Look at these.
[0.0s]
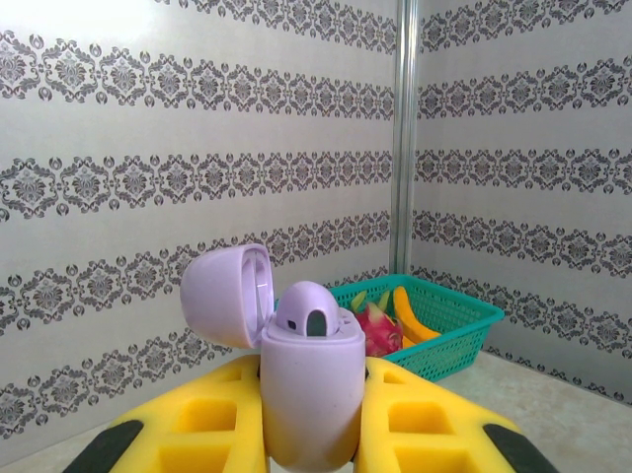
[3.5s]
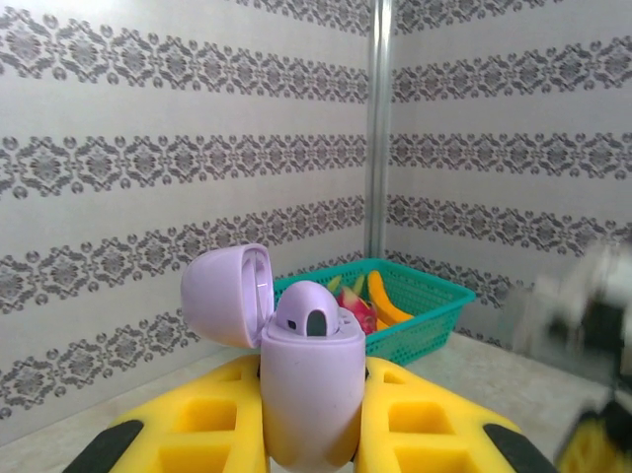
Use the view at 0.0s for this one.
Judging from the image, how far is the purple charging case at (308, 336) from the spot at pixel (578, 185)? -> Around 28.8 inches.
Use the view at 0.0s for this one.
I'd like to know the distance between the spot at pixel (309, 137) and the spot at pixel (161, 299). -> Close to 15.0 inches.
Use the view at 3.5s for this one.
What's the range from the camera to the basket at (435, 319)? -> About 24.4 inches.
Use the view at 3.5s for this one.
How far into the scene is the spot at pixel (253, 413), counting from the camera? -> The camera is 2.8 inches from the spot at pixel (253, 413).
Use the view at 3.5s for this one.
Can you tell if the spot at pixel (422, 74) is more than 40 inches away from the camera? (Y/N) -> N
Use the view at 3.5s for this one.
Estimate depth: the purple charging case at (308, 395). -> It's roughly 2.6 inches from the lens.
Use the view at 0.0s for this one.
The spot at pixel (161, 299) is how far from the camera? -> About 22.7 inches.
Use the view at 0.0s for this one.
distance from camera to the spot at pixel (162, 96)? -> Its depth is about 21.0 inches.
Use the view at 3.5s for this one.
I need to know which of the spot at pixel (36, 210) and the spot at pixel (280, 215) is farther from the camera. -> I'd go with the spot at pixel (280, 215).
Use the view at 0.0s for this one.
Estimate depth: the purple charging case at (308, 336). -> 2.8 inches or so.
